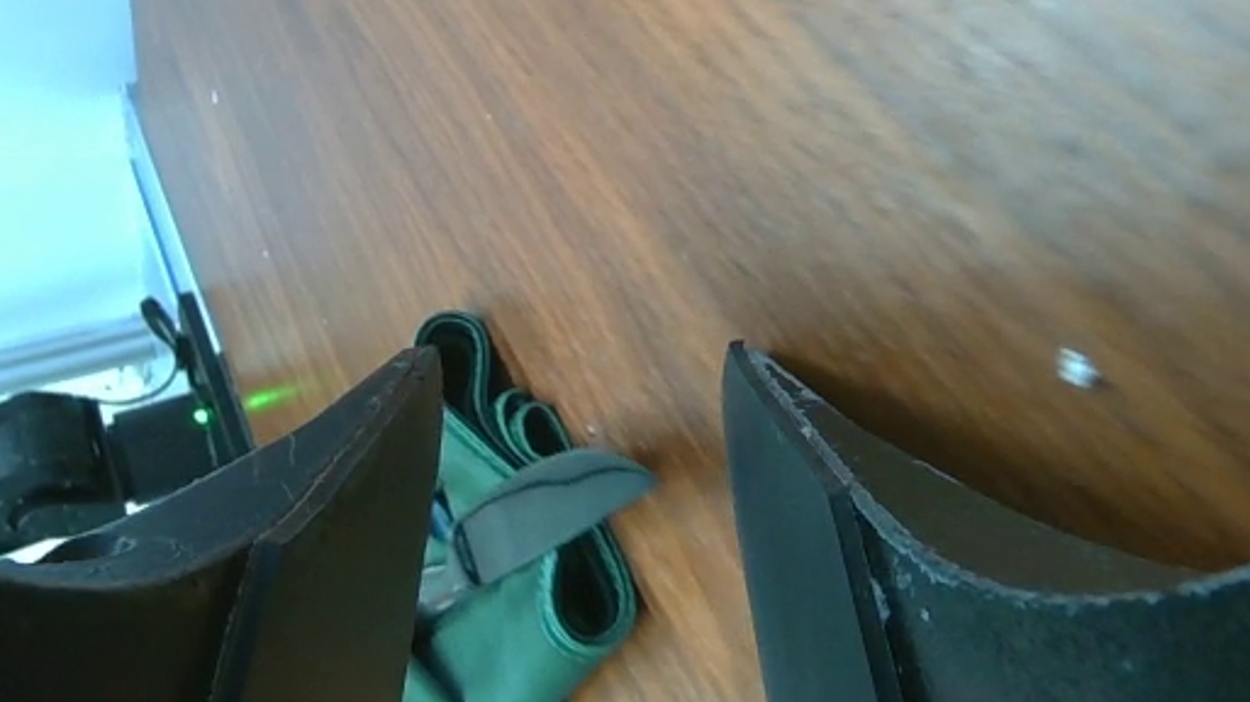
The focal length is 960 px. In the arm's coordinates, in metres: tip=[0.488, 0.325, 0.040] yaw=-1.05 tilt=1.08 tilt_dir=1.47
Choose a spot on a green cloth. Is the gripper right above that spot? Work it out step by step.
Green cloth: pixel (503, 659)
Spot straight below the gripper: (695, 328)
Offset right in the picture ≈ -0.055 m
Offset up in the picture ≈ -0.107 m
Picture right, in the arm's axes = (cos(yaw), sin(yaw)) = (cos(-1.05), sin(-1.05)) = (0.498, -0.867)
Picture up, in the arm's axes = (-sin(yaw), cos(yaw)) = (0.867, 0.498)
Move = offset right × picture right + offset up × picture up = -0.055 × (0.498, -0.867) + (-0.107) × (0.867, 0.498) = (-0.120, -0.006) m
New position = tip + move = (0.488, 0.325) + (-0.120, -0.006) = (0.368, 0.319) m
Distance to move = √((-0.120)² + (-0.006)²) = 0.120 m
Lined up (within 0.02 m)? 0.120 ≥ 0.02, so no
